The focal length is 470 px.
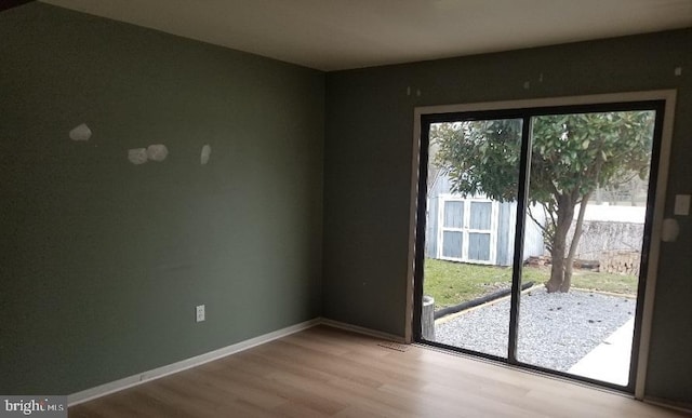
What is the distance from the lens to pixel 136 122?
9.60 ft

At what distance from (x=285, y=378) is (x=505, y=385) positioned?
4.82 feet

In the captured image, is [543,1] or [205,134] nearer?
[543,1]

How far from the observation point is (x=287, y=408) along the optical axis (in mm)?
2756

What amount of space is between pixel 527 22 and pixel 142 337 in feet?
9.99

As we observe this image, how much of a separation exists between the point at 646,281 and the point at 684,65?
1309mm

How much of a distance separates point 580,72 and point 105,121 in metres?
2.98

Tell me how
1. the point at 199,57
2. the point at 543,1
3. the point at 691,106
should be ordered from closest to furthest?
the point at 543,1 < the point at 691,106 < the point at 199,57

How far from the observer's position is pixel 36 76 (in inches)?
98.1

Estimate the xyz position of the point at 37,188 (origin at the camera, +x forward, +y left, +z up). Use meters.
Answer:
(2.53, 1.66, 0.11)

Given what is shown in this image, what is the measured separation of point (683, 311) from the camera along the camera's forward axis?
2816 mm

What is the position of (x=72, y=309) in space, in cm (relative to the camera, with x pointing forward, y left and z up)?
(271, 157, -58)

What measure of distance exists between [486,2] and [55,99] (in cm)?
235

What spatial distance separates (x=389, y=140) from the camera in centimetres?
390

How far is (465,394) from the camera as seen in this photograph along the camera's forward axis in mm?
2977

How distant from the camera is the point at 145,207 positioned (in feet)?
9.86

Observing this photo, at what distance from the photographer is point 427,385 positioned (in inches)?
122

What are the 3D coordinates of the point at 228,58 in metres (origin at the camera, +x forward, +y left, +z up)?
(3.41, 0.85, 1.09)

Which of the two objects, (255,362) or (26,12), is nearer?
(26,12)

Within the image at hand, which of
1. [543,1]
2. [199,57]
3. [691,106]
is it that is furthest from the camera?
[199,57]

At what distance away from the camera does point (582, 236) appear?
10.5ft

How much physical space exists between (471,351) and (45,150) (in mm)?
3172

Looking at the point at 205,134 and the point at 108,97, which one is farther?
the point at 205,134
